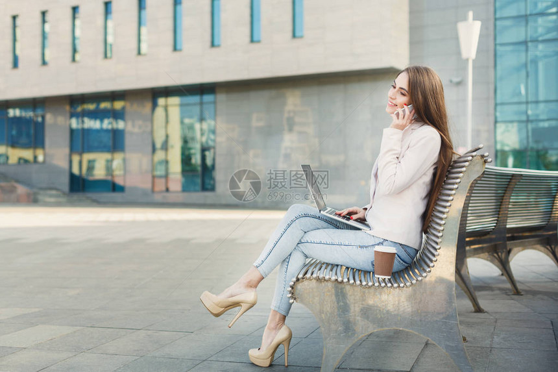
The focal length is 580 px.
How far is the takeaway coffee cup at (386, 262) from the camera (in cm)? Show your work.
Edges: (385, 246), (385, 278)
Actual size ≈ 14.6 cm
Apparent size = 278 - 246 = 32 px
Depth = focal length * actual size / apparent size = 580 * 14.6 / 32 = 264.6 cm
